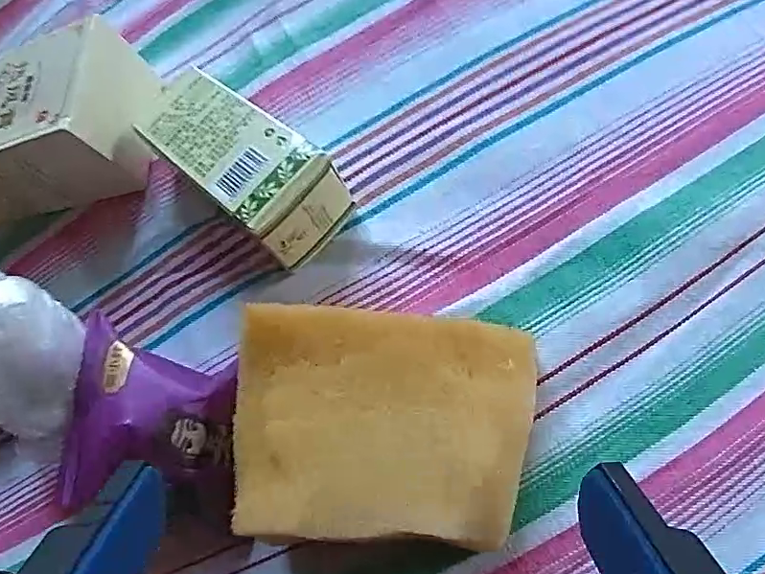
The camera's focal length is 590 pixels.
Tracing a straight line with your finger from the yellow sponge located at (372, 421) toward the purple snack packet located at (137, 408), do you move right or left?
Left
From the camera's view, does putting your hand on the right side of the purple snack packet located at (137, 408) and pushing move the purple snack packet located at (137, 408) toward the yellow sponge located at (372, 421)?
No
